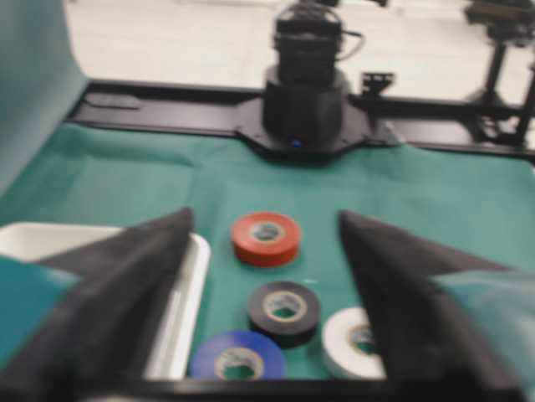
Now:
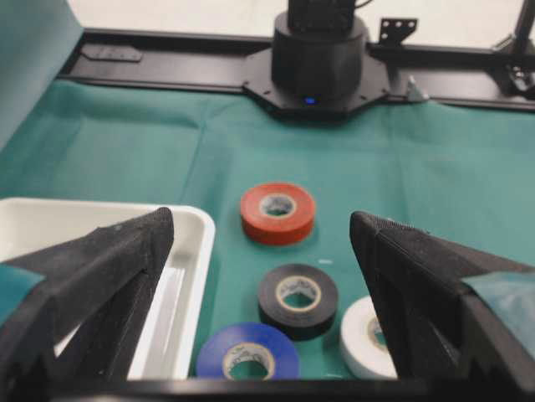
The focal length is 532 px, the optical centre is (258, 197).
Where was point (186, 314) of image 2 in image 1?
[183, 320]
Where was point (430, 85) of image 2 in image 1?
[407, 132]
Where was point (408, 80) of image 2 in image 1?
[385, 126]
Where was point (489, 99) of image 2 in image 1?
[461, 144]
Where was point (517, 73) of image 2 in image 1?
[486, 122]
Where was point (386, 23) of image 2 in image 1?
[367, 77]
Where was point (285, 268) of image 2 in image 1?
[272, 284]
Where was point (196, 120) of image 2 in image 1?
[192, 159]
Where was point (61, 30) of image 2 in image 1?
[68, 79]
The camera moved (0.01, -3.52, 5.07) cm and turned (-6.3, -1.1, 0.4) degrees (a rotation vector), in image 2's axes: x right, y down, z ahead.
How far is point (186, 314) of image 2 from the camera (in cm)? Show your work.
Same point in image 1: (183, 320)
Lens distortion: small
Without the rotation = (183, 320) rotated by (6.3, 1.1, -0.4) degrees = (195, 260)
Parallax in y = 260 − 314 = -54 px
Pixels from centre = 260 − 197 = 63 px
Depth = (focal length × move down − pixels from centre × move ahead) ÷ parallax = (532 × (-3.52) − 63 × 5.07) ÷ (-54) = (-1872.64 − 319.41) ÷ (-54) = -2192.05 ÷ (-54) = 40.6 cm
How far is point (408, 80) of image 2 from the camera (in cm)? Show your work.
Same point in image 1: (385, 126)
Lens distortion: small
Without the rotation = (385, 126) rotated by (6.3, 1.1, -0.4) degrees = (398, 64)
Parallax in y = 64 − 80 = -16 px
Pixels from centre = 64 − 197 = -133 px
Depth = (focal length × move down − pixels from centre × move ahead) ÷ parallax = (532 × (-3.52) − (-133) × 5.07) ÷ (-16) = (-1872.64 − (-674.31)) ÷ (-16) = -1198.33 ÷ (-16) = 74.9 cm
